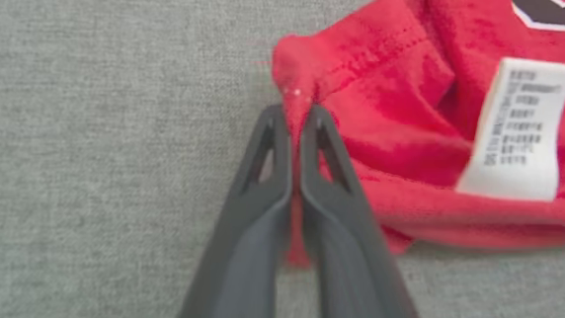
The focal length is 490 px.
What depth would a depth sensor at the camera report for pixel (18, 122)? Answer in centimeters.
Somewhere near 14.0 cm.
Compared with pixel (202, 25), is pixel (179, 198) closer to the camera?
Yes.
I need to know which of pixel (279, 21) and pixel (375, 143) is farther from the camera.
Pixel (279, 21) is the farther one.
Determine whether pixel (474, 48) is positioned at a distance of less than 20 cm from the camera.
Yes.
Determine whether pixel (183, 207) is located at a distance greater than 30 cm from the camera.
No.
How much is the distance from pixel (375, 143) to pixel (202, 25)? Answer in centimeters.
roughly 7.5 cm
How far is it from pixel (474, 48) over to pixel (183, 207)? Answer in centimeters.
About 10.5 cm.
